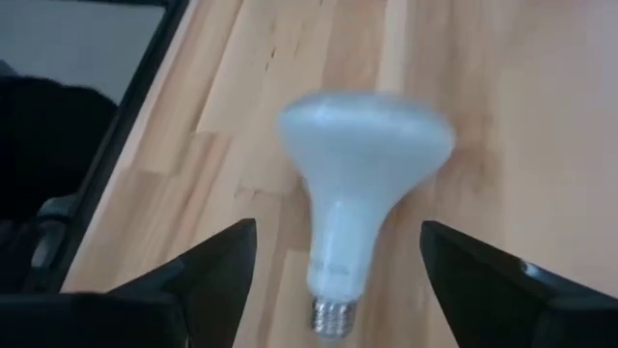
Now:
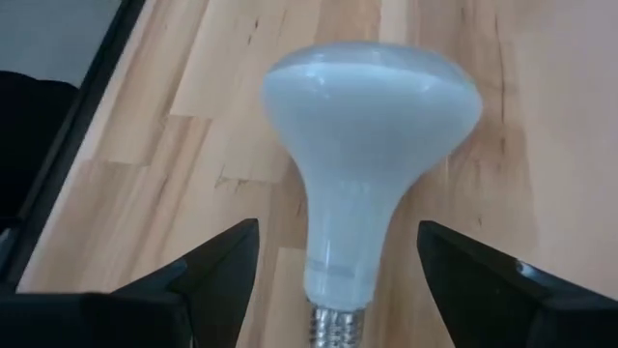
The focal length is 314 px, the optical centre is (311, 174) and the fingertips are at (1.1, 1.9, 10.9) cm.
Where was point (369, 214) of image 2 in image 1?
[362, 224]
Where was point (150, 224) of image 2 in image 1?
[178, 226]
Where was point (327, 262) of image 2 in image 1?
[326, 262]
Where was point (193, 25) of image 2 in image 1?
[218, 52]
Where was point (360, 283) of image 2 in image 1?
[353, 279]
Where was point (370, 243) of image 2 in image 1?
[362, 247]
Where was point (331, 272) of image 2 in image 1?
[329, 269]
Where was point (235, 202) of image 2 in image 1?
[251, 209]
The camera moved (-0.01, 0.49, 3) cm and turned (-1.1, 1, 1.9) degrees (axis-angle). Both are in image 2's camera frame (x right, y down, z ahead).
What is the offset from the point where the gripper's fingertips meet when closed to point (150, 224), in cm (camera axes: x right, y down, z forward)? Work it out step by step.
Match in image 1: (178, 226)
Lens distortion: small
With the camera's turn undone = (178, 226) rotated by (1.1, -1, -1.9) degrees = (174, 225)
Shift in x = 174 − 150 = 24 px
Pixels from centre = 174 − 311 = -137 px
Depth = (focal length × move right − pixels from centre × move ahead) ÷ shift = (314 × (-0.01) − (-137) × 3) ÷ 24 = (-3.14 − (-411)) ÷ 24 = 407.86 ÷ 24 = 17.0 cm
Right of the camera = (x − centre x) × depth ÷ focal length = (150 − 311) × 17.0 ÷ 314 = -8.7 cm
Down from the camera = (y − centre y) × depth ÷ focal length = (224 − 174) × 17.0 ÷ 314 = 2.7 cm
Offset = (right, down, depth) − fingertips = (-8.7, 2.7, 17.0) − (1.1, 1.9, 10.9) = (-9.8, 0.8, 6.1) cm
Is that point where the fingertips would close? no
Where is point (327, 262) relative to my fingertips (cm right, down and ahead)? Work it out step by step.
Match in image 1: (326, 262)
Lens distortion: small
With the camera's turn undone = (326, 262) rotated by (1.1, -1, -1.9) degrees = (323, 255)
Shift in y = 255 − 262 = -7 px, too small to triangulate
Depth by eye ≈ 11.6 cm
Right of the camera = (x − centre x) × depth ÷ focal length = (327 − 311) × 11.6 ÷ 314 = 0.6 cm
Down from the camera = (y − centre y) × depth ÷ focal length = (262 − 174) × 11.6 ÷ 314 = 3.3 cm
Offset = (right, down, depth) − fingertips = (0.6, 3.3, 11.6) − (1.1, 1.9, 10.9) = (-0.5, 1.4, 0.7) cm
Is that point where the fingertips would close? maybe
